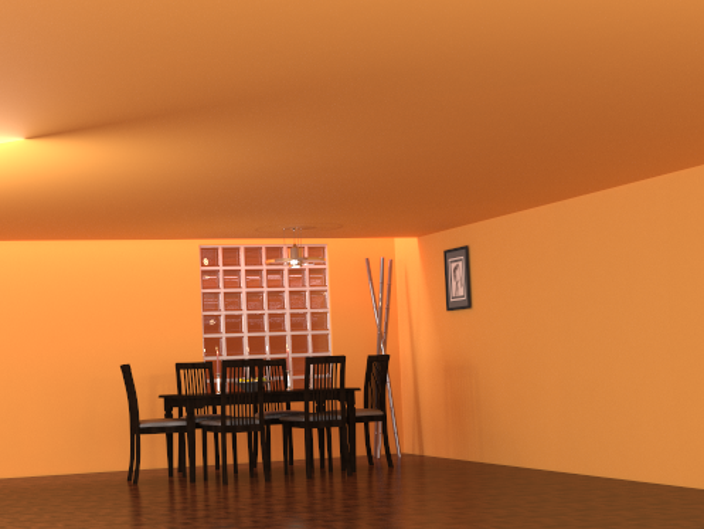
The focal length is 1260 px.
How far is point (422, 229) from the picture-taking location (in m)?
9.40

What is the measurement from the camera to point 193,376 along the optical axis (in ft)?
31.7

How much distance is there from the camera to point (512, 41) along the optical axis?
3986mm

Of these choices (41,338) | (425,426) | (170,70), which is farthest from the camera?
(425,426)

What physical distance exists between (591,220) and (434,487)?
1.89 meters

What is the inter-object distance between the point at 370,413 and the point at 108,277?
89.9 inches

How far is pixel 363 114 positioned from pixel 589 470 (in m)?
3.69

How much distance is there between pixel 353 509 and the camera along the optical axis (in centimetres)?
638

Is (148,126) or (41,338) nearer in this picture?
(148,126)

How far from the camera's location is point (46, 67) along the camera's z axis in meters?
3.92

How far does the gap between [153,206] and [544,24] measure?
13.0 feet

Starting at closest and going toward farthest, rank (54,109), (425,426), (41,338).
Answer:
(54,109) → (41,338) → (425,426)

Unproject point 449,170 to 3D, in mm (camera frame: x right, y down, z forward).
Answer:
(499, -481, 6597)

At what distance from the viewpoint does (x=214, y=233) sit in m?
8.97

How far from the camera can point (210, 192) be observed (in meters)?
6.89

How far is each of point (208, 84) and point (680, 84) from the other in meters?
1.76

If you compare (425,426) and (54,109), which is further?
(425,426)

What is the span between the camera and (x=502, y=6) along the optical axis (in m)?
3.58

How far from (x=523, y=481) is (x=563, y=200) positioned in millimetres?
1796

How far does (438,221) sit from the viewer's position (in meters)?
8.97

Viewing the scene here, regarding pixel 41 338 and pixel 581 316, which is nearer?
pixel 581 316

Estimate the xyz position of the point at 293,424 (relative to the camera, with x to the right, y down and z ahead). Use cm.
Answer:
(-39, 108, 845)

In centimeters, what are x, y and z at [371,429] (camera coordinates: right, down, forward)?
(16, 133, 1019)
